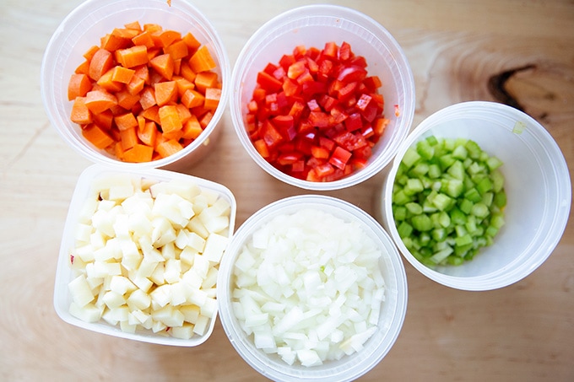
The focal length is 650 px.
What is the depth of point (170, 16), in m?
0.42
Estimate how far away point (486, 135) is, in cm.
43.0
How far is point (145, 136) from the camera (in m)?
0.40
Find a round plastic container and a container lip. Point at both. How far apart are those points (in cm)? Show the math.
Round plastic container: at (521, 187), depth: about 42.8 cm
Container lip: at (560, 191), depth: about 39.7 cm
Offset in the image plane: about 1.3 cm
Depth offset = 42.8 - 39.7 = 3.1 cm
Straight-line distance = sqrt(offset in the image plane^2 + depth offset^2) = sqrt(1.3^2 + 3.1^2) = 3.4 cm
